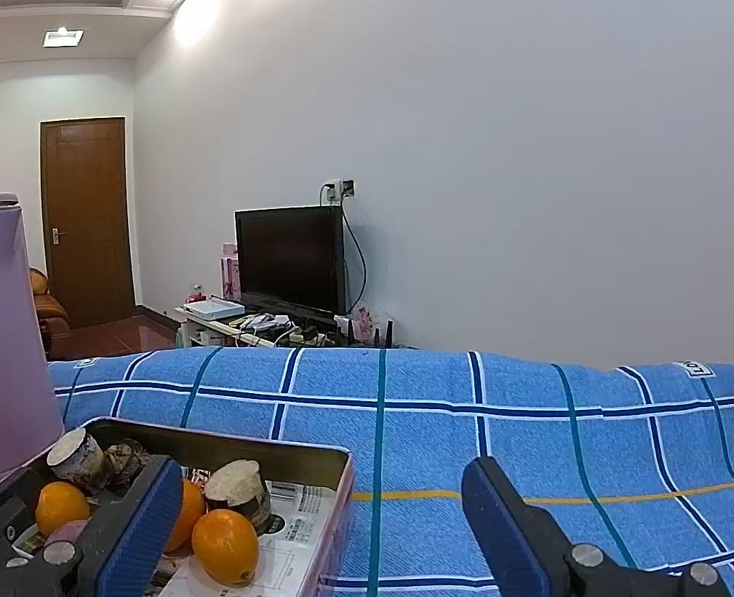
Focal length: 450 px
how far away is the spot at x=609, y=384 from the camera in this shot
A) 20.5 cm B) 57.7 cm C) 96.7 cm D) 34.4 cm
D)
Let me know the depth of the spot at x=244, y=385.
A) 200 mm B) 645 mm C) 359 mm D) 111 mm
C)
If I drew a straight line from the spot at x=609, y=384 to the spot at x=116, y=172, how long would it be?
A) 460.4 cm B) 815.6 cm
A)
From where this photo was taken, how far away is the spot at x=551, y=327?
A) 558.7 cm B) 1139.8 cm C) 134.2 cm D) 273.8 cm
C)
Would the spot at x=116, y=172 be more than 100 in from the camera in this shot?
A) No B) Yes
B)
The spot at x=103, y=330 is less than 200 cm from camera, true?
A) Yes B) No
B)
